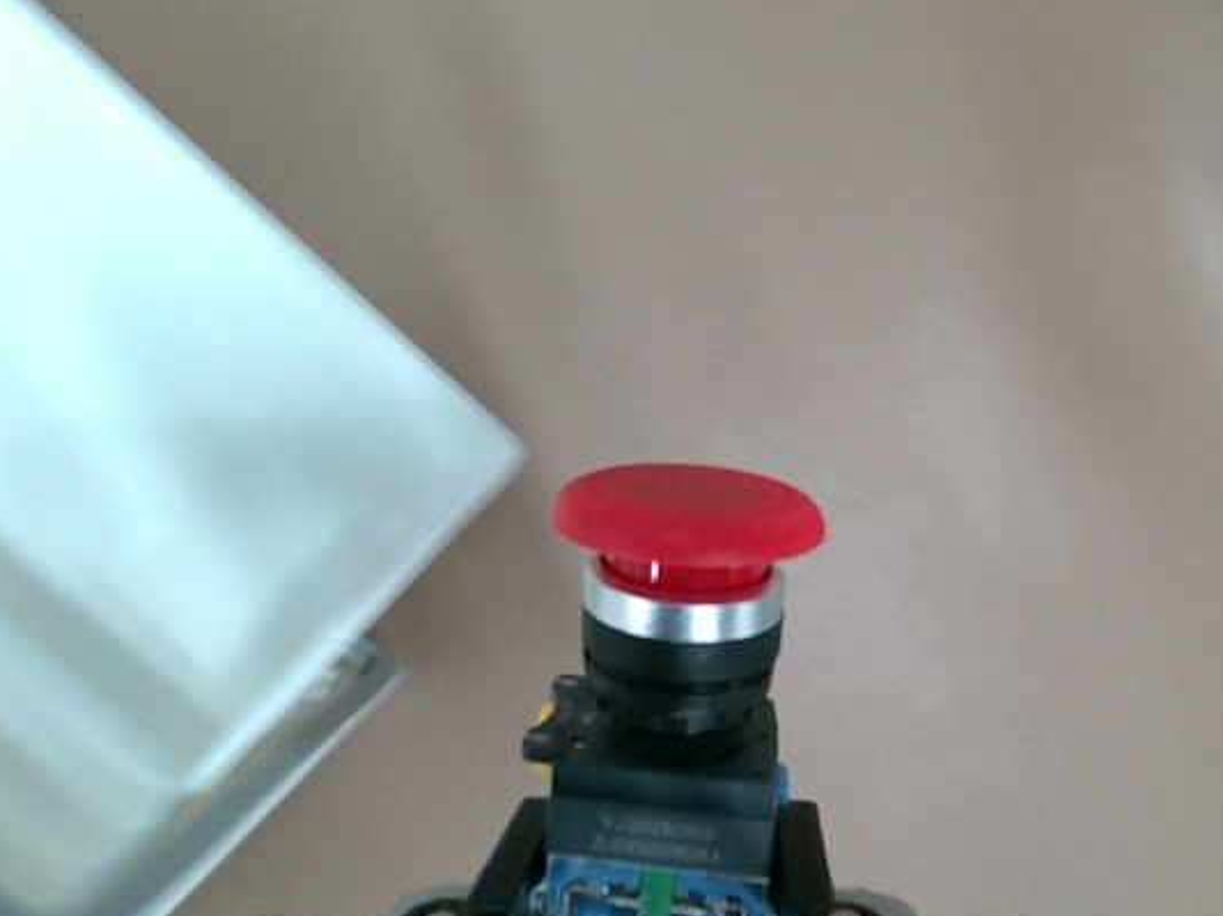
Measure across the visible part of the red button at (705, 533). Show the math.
Physical size: about 3.7 cm
Edges: (561, 533), (824, 533)
Size in the image = 824 - 561 = 263 px
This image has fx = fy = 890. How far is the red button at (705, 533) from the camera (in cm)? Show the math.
Depth = focal length * physical size / size in the image = 890 * 3.7 / 263 = 12.5 cm
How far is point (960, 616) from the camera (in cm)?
48.6
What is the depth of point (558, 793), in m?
0.126
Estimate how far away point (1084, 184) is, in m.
0.472
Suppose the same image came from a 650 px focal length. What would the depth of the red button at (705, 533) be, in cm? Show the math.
Depth = focal length * physical size / size in the image = 650 * 3.7 / 263 = 9.1 cm
